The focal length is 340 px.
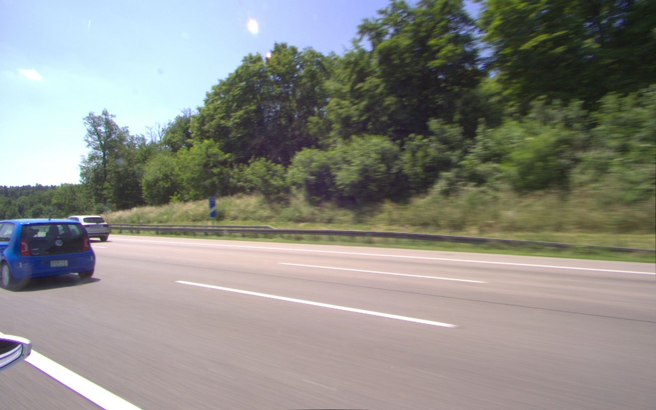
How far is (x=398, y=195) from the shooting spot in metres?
22.7

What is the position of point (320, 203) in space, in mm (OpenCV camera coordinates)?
(-569, -543, 24852)

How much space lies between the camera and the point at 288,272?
9.23 meters

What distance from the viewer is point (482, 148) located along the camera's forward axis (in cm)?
2108

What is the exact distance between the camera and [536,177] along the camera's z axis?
17848mm

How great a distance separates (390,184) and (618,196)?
11712mm

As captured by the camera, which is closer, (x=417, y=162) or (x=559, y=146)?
(x=559, y=146)

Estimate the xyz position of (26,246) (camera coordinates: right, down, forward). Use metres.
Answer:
(-6.00, 0.66, 6.66)

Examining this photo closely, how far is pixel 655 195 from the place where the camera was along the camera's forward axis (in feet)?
49.1

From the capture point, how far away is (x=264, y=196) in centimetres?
2989

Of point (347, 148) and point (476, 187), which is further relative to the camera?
point (347, 148)

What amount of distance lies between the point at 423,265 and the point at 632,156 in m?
13.7

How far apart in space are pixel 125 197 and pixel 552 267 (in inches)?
2791

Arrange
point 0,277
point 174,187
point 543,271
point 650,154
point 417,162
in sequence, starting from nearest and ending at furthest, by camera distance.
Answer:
point 0,277
point 543,271
point 650,154
point 417,162
point 174,187

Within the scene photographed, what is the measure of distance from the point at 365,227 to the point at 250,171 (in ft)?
57.0

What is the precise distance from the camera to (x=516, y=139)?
20.2 metres

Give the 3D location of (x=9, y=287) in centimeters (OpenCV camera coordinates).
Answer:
(-688, 158, 723)

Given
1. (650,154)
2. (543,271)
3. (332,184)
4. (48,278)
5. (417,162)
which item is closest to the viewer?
(48,278)

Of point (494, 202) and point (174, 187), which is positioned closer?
point (494, 202)

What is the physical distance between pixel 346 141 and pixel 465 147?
925 cm

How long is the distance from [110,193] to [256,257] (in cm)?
6762

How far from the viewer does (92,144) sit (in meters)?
74.7

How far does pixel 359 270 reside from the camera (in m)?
9.70
